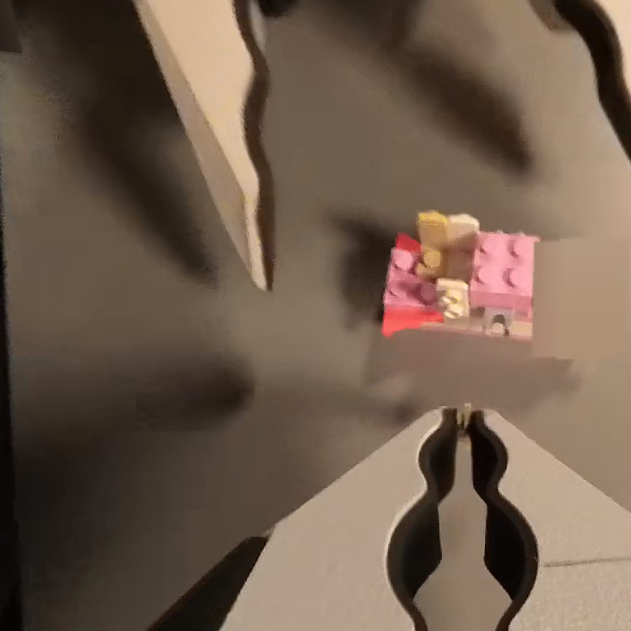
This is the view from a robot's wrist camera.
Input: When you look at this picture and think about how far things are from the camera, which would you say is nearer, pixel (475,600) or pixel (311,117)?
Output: Looks like pixel (475,600).
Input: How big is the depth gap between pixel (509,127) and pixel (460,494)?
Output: Close to 4.6 cm.
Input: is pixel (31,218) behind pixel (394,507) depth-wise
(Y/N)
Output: Y
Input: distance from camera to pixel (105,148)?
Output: Maybe 25.4 cm.
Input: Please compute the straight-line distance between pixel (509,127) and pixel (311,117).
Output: Approximately 6.5 cm.
